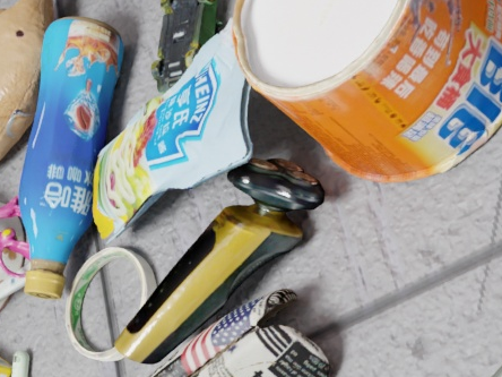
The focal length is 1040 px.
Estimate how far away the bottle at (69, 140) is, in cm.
81.5
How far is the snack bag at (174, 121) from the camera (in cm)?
70.9
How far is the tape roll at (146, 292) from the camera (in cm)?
77.9
